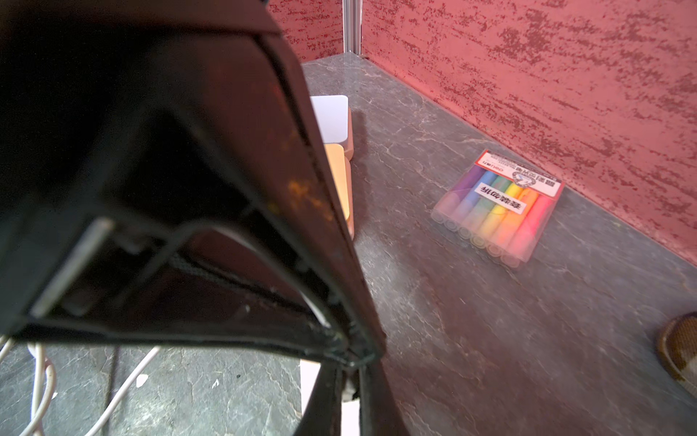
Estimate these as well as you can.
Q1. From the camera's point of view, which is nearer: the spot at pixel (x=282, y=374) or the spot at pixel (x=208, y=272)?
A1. the spot at pixel (x=208, y=272)

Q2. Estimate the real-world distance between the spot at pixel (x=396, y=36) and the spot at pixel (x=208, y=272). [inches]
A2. 23.7 inches

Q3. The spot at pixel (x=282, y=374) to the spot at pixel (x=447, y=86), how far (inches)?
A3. 19.1 inches

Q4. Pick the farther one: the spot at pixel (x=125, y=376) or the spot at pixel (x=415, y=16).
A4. the spot at pixel (x=415, y=16)

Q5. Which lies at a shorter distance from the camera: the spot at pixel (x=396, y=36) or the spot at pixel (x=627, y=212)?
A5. the spot at pixel (x=627, y=212)

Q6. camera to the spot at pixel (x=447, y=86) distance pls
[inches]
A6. 17.7 inches

